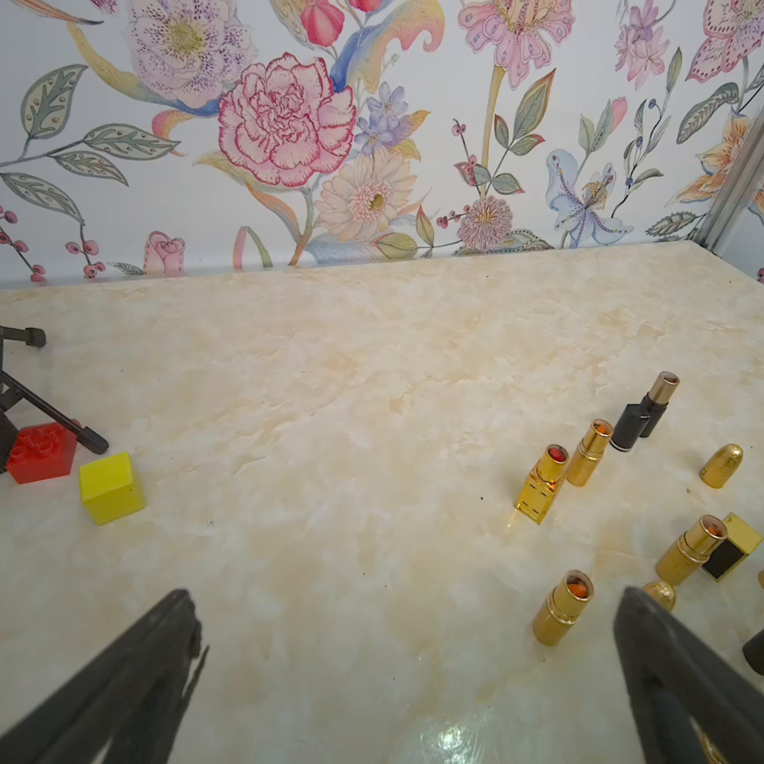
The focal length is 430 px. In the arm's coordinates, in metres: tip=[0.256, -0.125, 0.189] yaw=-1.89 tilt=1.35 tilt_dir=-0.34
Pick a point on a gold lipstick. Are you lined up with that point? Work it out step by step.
Gold lipstick: pixel (589, 452)
Where the gripper would land if lowered straight down: below the image
Gap right in the image: about 0.159 m
Gap up in the image: about 0.182 m
Image right, in the arm's axes = (cos(yaw), sin(yaw)) = (cos(-1.89), sin(-1.89)) = (-0.314, -0.949)
Image up, in the arm's axes = (-sin(yaw), cos(yaw)) = (0.949, -0.314)
Move = gap right * image right + gap up * image up = 0.159 * (-0.314, -0.949) + 0.182 * (0.949, -0.314) = (0.123, -0.208) m
Target = tip + move = (0.256, -0.125) + (0.123, -0.208) = (0.379, -0.333) m
Distance to move = sqrt(0.123^2 + (-0.208)^2) = 0.242 m
Lined up (within 0.02 m)? 0.242 >= 0.02, so no
